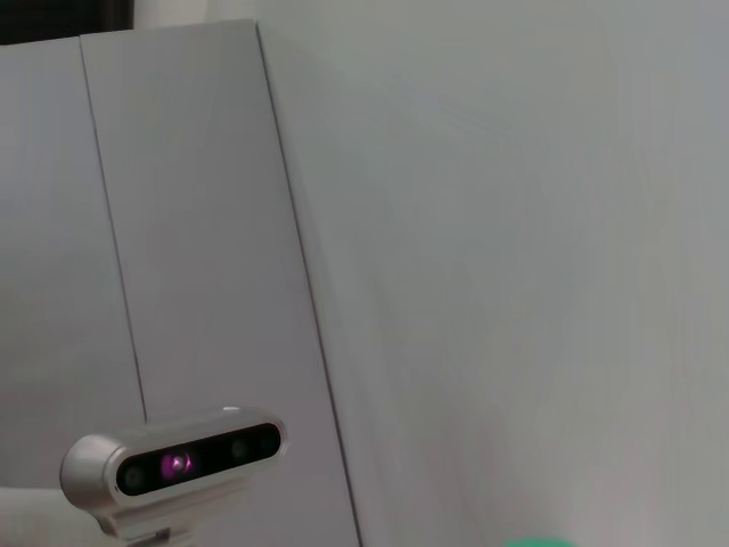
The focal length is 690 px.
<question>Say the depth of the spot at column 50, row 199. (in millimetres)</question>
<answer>Roughly 840 millimetres</answer>
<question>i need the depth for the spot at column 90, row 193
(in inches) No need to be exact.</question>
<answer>Roughly 34 inches</answer>
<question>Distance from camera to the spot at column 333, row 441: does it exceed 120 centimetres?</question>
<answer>Nope</answer>
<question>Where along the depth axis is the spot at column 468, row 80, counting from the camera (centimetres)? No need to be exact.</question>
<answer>Roughly 52 centimetres</answer>
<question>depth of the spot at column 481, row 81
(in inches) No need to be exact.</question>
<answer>Roughly 20 inches</answer>
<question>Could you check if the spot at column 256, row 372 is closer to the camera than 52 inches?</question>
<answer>Yep</answer>
